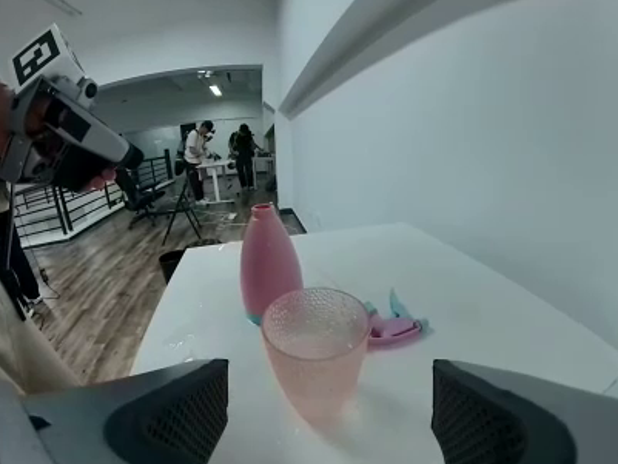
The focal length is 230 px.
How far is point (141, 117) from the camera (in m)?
3.64
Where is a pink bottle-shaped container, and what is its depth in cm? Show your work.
Position in the image: (272, 267)
Opposite edges: (241, 267), (296, 256)
Size in pixels = sqrt((296 - 241)**2 + (267 - 256)**2) = 56 px
Actual size ~ 6.8 cm
Depth = focal length * actual size / size in pixels = 230 * 6.8 / 56 = 27.9 cm
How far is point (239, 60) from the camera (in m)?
2.52
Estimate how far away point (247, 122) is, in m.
4.44
